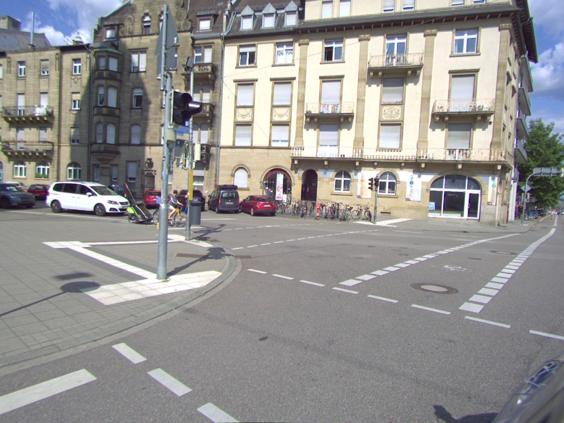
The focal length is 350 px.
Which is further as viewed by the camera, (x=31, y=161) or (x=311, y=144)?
(x=31, y=161)

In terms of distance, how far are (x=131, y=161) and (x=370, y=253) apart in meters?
30.9

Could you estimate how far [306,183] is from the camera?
3346 cm

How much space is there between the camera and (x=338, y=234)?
1505 centimetres

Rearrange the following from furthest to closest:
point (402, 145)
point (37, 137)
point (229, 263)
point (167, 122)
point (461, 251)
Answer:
point (37, 137)
point (402, 145)
point (461, 251)
point (229, 263)
point (167, 122)

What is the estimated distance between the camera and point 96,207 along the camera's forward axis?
17.8 metres

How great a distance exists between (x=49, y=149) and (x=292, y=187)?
88.4 feet

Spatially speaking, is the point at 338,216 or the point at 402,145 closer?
the point at 338,216

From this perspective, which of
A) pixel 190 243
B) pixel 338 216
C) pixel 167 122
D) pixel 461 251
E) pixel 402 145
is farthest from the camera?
pixel 402 145

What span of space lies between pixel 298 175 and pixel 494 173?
14.9 m

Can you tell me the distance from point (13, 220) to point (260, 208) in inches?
602

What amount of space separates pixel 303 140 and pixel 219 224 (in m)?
15.8

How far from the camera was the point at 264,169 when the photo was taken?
31607 millimetres

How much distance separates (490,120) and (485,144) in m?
1.75

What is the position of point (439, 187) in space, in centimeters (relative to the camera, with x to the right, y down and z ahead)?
(1245, -182, 2882)

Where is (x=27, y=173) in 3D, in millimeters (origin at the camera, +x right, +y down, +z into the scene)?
(-28474, -4112, 37095)

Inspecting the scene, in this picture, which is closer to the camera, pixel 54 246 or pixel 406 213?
pixel 54 246

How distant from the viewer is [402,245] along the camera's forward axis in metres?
12.3

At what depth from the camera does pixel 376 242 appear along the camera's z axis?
12.9 metres

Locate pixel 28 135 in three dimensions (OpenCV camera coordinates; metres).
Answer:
(-28.24, -8.20, 36.89)

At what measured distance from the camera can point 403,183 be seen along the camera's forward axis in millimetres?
29171

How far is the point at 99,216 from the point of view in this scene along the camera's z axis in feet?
58.2

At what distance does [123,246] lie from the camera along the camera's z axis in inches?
351
